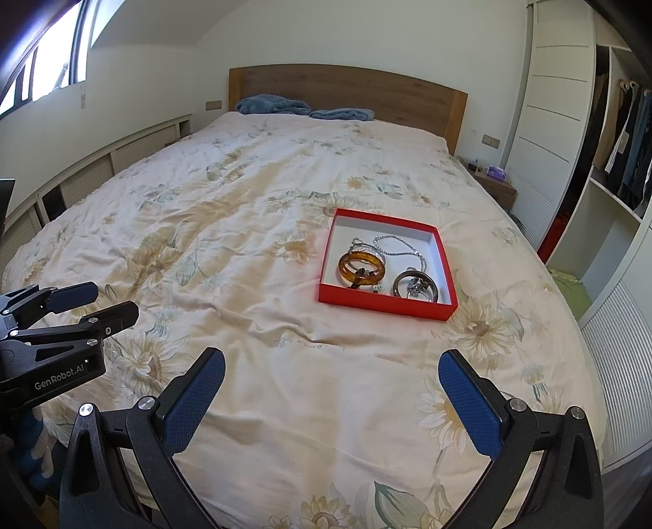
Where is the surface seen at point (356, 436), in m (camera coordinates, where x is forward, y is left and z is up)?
(0.210, -0.024, -0.157)

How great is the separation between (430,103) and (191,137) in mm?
1657

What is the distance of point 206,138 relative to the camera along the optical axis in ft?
3.644

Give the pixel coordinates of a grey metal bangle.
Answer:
(415,285)

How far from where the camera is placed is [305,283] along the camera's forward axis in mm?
381

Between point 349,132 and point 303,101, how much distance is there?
0.706m

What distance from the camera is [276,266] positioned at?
1.322 ft

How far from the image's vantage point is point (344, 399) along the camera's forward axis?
24.3cm

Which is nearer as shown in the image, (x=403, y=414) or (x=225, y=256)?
(x=403, y=414)

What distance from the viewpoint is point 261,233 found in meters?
0.469

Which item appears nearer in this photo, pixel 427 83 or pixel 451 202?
pixel 451 202

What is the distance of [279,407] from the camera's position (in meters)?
0.231

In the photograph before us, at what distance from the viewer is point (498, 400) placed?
63 millimetres

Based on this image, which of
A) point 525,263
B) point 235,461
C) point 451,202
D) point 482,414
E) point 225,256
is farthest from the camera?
point 451,202

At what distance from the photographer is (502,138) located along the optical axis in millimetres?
1498

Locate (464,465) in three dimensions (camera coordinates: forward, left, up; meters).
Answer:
(0.176, -0.137, -0.194)

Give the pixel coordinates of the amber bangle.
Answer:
(361, 267)

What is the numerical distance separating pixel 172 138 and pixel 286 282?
7.060ft

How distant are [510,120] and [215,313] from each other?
2.358 meters

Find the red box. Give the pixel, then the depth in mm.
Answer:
[446, 313], 340 mm

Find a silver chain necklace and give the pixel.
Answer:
(397, 244)
